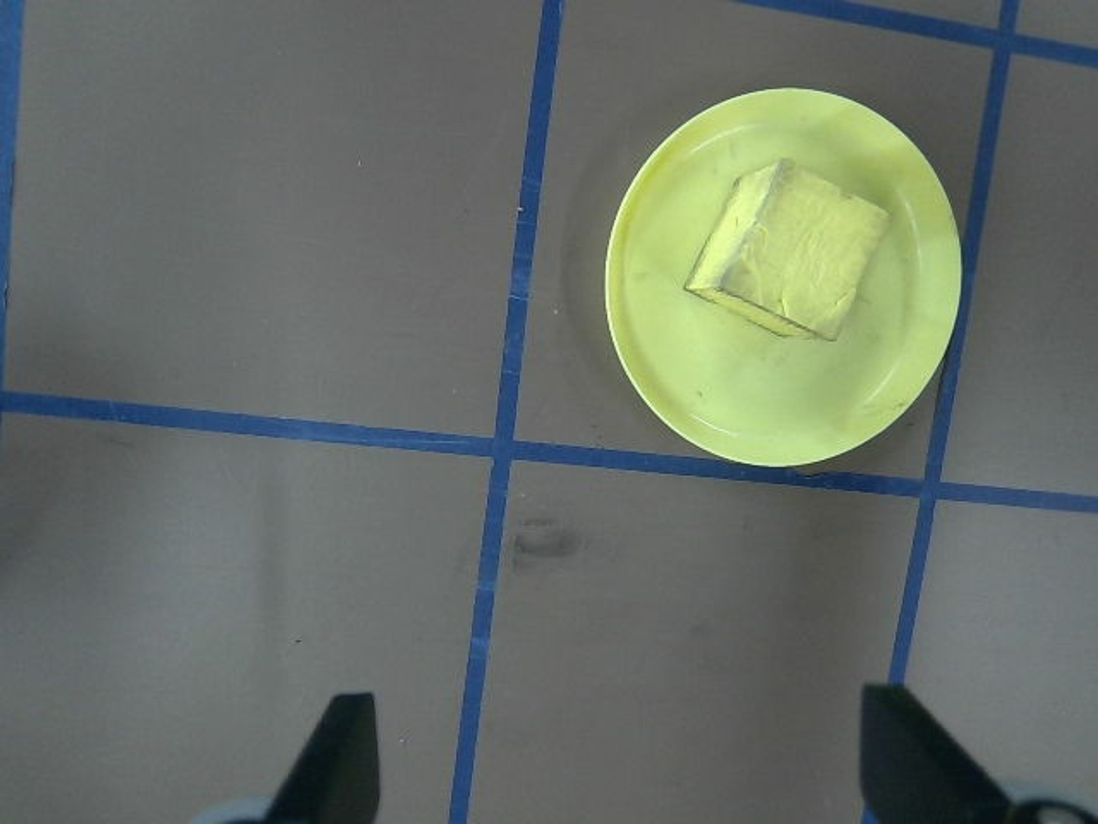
how wide would u say the yellow plate is
(in centimeters) Tell me briefly.
=> About 18.5 cm.
Can you measure the yellow plate @ (688,361) to the yellow block @ (790,248)? (in centimeters) Tell me briefly.
=> The distance is about 8.3 cm.
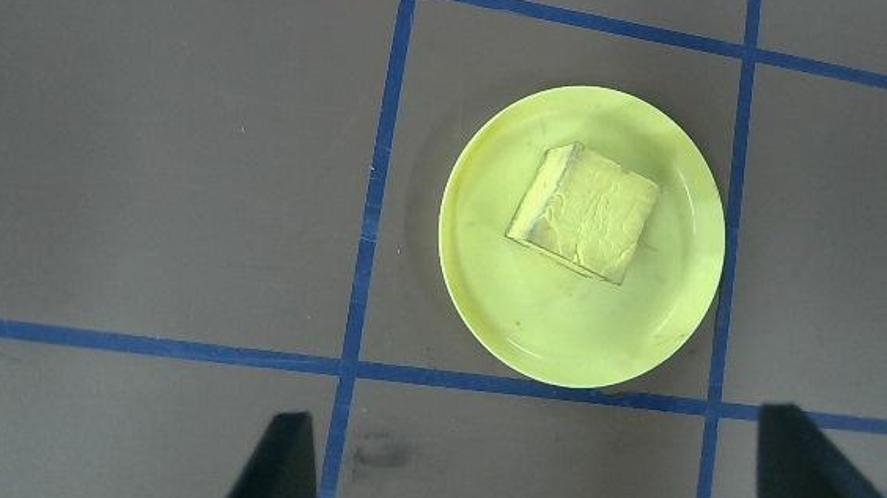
how wide would u say the yellow cube is
(in centimeters) Tell me briefly.
=> About 7.1 cm.
